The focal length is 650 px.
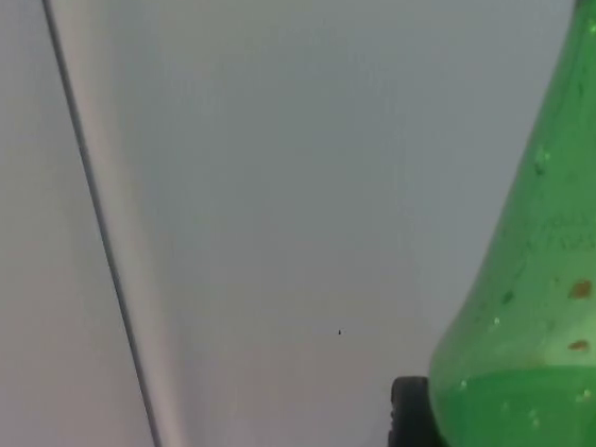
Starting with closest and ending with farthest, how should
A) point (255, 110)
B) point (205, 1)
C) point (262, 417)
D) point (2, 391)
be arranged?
point (2, 391) < point (205, 1) < point (255, 110) < point (262, 417)

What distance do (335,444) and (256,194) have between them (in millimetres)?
152

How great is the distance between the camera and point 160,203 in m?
0.28

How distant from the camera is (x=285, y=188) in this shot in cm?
31.7

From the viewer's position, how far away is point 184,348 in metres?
0.29

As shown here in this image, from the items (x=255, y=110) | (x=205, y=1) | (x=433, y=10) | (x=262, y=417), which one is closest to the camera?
(x=205, y=1)

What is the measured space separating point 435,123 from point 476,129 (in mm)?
37

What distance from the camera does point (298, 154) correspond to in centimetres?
31.9

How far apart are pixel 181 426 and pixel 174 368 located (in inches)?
1.11

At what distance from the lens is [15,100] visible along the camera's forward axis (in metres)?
0.24

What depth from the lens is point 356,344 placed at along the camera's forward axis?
360mm

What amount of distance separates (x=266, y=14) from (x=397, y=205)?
0.422 feet

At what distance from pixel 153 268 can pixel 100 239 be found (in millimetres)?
26

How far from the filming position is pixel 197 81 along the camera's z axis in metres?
0.28

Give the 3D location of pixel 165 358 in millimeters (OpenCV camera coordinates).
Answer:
(-59, 60, 290)

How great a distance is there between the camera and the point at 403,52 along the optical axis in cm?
35.3

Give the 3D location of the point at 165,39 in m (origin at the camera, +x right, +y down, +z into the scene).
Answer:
(-0.054, -0.075, 0.272)

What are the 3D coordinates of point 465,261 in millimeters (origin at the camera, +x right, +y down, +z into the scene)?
(106, 24, 407)

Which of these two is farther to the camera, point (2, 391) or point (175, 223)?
point (175, 223)

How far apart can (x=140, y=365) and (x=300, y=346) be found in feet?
0.28

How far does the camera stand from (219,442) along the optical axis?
312mm

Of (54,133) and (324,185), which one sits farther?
(324,185)

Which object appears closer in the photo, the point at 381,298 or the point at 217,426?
the point at 217,426
